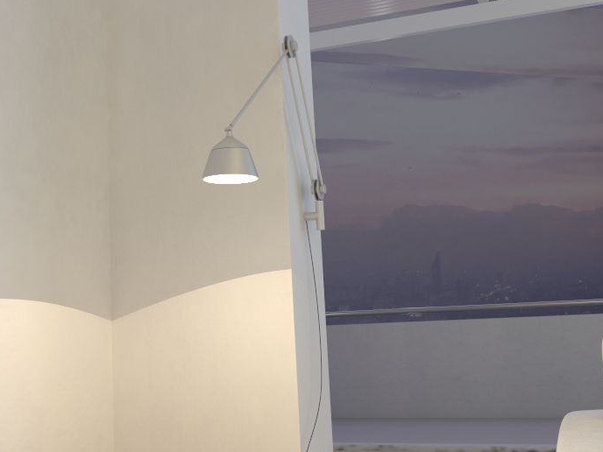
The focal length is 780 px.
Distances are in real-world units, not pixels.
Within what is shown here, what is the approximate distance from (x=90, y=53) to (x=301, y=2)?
0.83 m

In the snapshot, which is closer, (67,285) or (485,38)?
(67,285)

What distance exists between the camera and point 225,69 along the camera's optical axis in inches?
110

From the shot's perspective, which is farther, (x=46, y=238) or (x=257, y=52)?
(x=257, y=52)

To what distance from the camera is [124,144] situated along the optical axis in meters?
2.90

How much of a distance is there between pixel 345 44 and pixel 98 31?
108 inches

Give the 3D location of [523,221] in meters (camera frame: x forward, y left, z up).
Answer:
(10.68, -3.05, 0.07)

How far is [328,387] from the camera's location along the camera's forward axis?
9.56 feet

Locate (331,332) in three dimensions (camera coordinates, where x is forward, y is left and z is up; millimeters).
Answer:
(6420, -248, -871)

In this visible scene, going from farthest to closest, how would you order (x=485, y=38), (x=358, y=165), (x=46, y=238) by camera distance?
(x=485, y=38) → (x=358, y=165) → (x=46, y=238)

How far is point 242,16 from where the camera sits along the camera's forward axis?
2.78 metres

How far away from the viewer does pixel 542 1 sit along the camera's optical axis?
4949 mm

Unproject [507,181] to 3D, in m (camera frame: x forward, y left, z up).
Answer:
(10.66, -2.82, 0.61)

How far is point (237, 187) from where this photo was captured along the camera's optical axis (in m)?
2.73

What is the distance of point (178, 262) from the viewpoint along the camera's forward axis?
279 cm

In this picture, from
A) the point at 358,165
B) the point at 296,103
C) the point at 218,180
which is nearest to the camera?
the point at 218,180

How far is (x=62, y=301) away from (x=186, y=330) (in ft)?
1.43

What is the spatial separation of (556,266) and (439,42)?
355 cm

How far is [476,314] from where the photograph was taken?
10.3m

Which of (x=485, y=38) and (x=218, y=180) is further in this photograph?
(x=485, y=38)

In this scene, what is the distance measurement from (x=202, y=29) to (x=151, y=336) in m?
1.13

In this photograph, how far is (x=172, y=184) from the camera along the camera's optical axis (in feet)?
9.25

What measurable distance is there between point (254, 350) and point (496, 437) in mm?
3008
